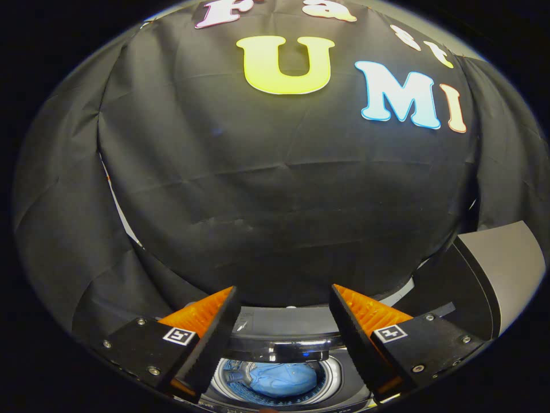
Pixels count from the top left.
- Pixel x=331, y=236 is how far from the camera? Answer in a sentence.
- I'd estimate 71.9 centimeters.
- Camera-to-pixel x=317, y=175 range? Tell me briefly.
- Maybe 61.7 centimeters.
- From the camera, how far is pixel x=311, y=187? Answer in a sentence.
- It's roughly 63.3 centimeters from the lens.
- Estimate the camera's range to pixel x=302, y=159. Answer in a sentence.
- It's roughly 59.2 centimeters from the lens.
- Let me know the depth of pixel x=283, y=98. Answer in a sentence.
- I'd estimate 49.6 centimeters.
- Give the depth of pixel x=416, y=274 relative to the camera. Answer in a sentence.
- It's about 95.8 centimeters away.
